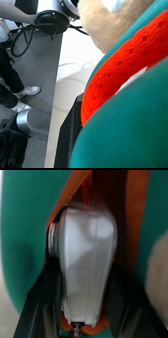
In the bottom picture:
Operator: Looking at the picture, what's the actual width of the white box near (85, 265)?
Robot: about 25 millimetres
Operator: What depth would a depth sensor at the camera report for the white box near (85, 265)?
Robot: about 66 millimetres
